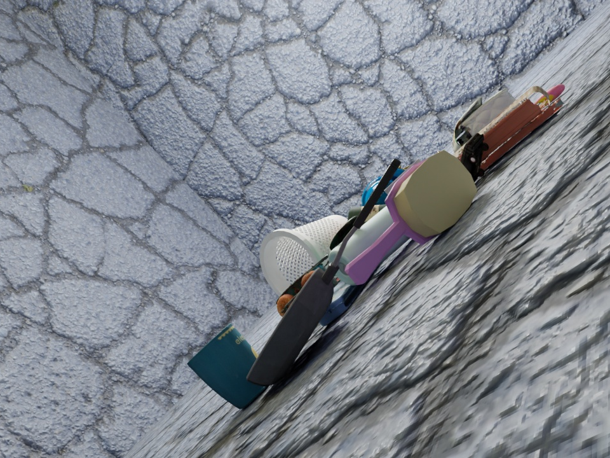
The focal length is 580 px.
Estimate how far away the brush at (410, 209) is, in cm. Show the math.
Opposite edges: (344, 268), (475, 183)
Actual size across the view ≈ 19.6 cm
Size in pixels = √((475 - 344)² + (268 - 183)²) = 156 px
Depth = focal length · actual size / size in pixels = 580 · 19.6 / 156 = 72.9 cm
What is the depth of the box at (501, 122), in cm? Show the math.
Opposite edges: (456, 156), (541, 87)
Actual size across the view ≈ 16.8 cm
Size in pixels = √((541 - 456)² + (156 - 87)²) = 109 px
Depth = focal length · actual size / size in pixels = 580 · 16.8 / 109 = 89.4 cm
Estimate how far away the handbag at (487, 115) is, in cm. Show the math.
Opposite edges: (453, 148), (511, 94)
Actual size across the view ≈ 15.5 cm
Size in pixels = √((511 - 453)² + (148 - 94)²) = 79 px
Depth = focal length · actual size / size in pixels = 580 · 15.5 / 79 = 113.8 cm
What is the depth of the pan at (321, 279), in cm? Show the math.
Opposite edges: (400, 161), (260, 384)
Actual size across the view ≈ 34.8 cm
Size in pixels = √((400 - 260)² + (384 - 161)²) = 263 px
Depth = focal length · actual size / size in pixels = 580 · 34.8 / 263 = 76.7 cm
